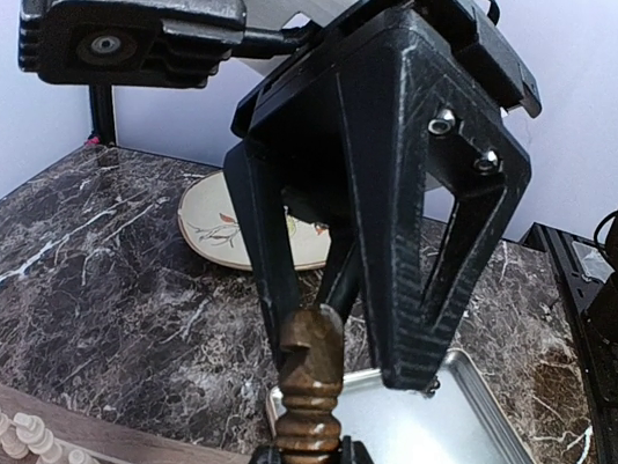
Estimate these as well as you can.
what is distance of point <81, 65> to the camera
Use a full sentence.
The picture puts point <81, 65> at a depth of 83 mm.
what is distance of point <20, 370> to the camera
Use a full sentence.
The picture puts point <20, 370> at a depth of 239 mm.
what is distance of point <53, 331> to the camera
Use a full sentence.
The picture puts point <53, 331> at a depth of 276 mm.
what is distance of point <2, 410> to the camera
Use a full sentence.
The picture puts point <2, 410> at a depth of 188 mm.
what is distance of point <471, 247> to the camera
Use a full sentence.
The picture puts point <471, 247> at a depth of 99 mm.
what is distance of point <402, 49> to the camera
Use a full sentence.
The picture puts point <402, 49> at a depth of 78 mm.
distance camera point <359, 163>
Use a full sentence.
Looking through the camera, point <359, 163> is about 86 mm away.
